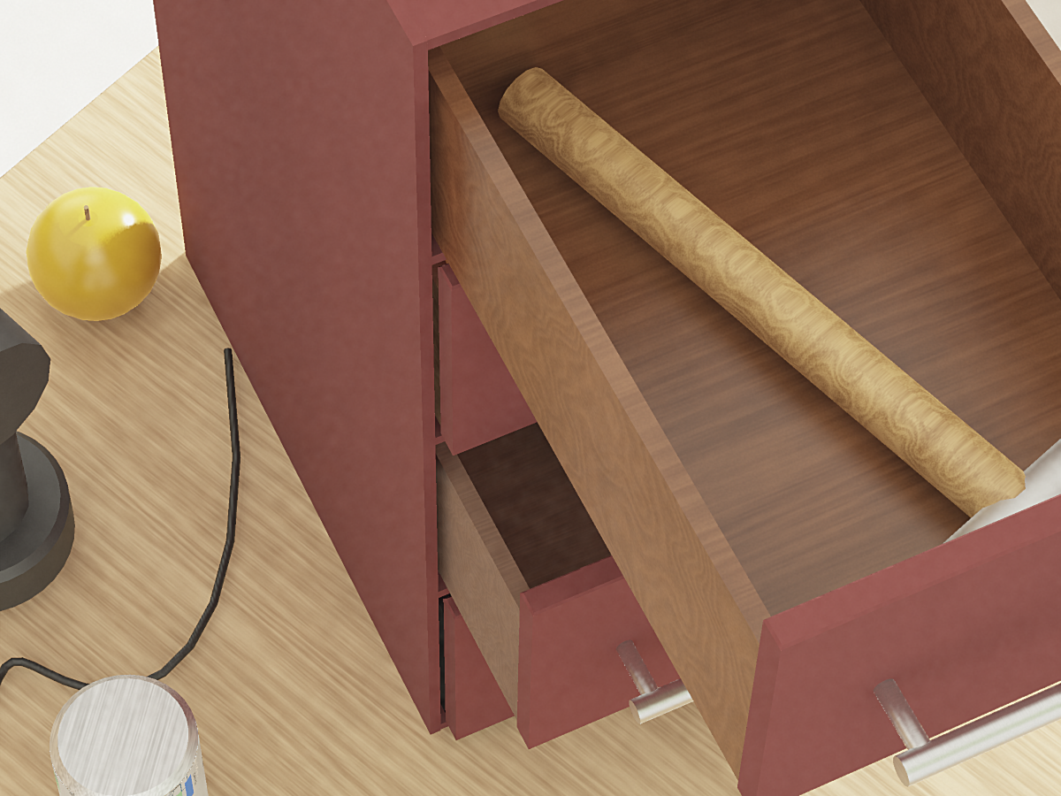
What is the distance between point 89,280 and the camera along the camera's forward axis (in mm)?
1700

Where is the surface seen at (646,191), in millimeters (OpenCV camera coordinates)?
(44, -78, 1263)

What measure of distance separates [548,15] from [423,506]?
0.835 feet

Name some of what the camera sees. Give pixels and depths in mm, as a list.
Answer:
- hammer (777, 307): 1237 mm

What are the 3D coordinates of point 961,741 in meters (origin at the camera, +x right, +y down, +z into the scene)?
(0.141, 0.113, 1.097)

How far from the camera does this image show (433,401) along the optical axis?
4.485 ft

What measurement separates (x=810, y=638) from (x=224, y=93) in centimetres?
55.1

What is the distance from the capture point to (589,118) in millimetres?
1281

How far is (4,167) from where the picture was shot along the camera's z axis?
2.899 metres

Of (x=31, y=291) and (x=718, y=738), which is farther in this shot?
(x=31, y=291)

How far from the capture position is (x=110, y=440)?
1709 millimetres

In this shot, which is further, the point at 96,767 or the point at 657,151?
the point at 96,767

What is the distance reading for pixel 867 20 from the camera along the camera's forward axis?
133.9 cm

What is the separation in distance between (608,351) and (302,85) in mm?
269

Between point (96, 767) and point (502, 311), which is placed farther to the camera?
point (96, 767)

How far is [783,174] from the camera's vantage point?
4.261 feet

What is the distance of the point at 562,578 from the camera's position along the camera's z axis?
1368mm

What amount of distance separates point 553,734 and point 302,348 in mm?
228
